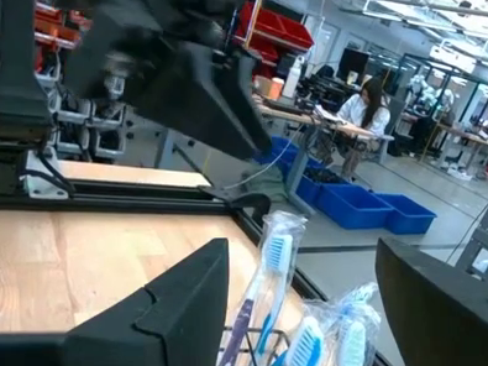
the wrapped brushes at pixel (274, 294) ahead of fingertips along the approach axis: 15 centimeters
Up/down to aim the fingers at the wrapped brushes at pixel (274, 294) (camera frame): down
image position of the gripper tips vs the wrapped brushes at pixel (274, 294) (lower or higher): higher
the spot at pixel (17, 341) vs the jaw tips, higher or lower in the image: lower
